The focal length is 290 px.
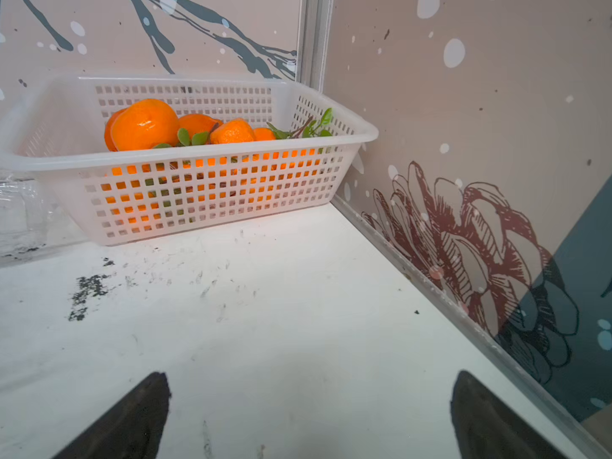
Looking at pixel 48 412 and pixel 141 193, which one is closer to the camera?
pixel 48 412

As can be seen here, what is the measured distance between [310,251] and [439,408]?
0.18 m

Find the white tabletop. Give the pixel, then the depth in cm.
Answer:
(278, 324), 24.5 cm

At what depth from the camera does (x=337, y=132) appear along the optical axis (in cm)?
39.2

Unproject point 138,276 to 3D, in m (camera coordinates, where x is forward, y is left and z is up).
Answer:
(0.267, 0.155, -0.040)

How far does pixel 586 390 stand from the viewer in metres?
0.24

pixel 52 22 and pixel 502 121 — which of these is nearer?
pixel 502 121

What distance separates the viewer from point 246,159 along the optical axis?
0.28m

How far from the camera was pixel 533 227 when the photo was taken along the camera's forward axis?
0.811 feet

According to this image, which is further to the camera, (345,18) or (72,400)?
(345,18)

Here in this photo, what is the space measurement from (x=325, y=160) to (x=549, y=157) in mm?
200

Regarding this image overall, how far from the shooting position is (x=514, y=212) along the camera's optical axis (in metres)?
0.26

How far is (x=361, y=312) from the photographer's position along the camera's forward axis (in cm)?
26.5

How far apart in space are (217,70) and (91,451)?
18.94 inches

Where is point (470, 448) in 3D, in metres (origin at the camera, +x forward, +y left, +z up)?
(0.085, -0.049, -0.060)

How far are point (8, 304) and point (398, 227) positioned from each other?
40.7 cm

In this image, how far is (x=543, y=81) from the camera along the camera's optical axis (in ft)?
0.70

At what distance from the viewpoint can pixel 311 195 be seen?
361 mm
